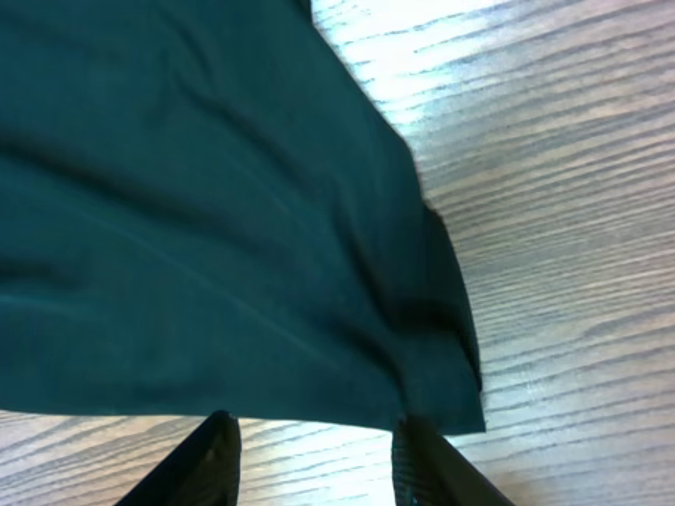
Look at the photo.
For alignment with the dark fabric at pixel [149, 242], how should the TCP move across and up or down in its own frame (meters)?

left: 0.088 meters / down: 0.023 meters

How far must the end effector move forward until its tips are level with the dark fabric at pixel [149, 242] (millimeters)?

161 millimeters

